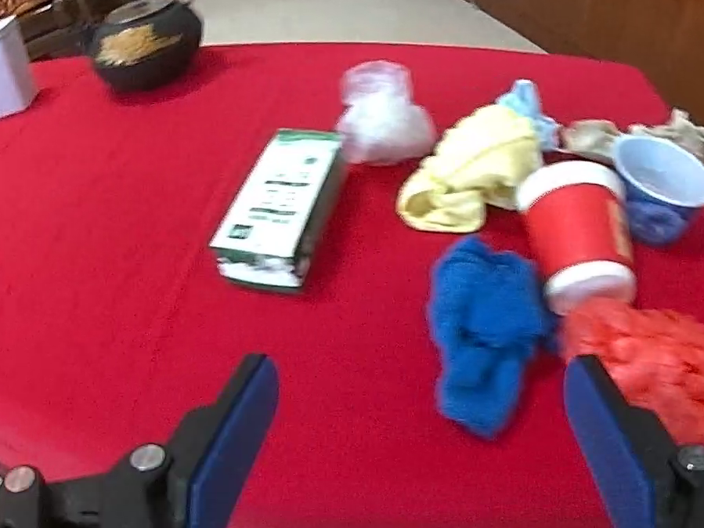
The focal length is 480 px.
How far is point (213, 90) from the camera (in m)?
0.476
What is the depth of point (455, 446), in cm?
22.5
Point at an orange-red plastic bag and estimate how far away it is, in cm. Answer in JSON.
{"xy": [671, 365], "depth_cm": 20.7}
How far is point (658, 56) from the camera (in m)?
1.192
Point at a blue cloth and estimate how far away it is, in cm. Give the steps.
Pixel: (489, 316)
Edges: (428, 309), (527, 361)
Apparent span = sqrt((527 - 428)^2 + (361 - 309)^2) = 112 px
True span ≈ 5.9 cm
Distance from the camera = focal length * true span / apparent span = 480 * 5.9 / 112 = 25.3 cm
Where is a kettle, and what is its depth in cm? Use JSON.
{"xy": [145, 43], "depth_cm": 42.9}
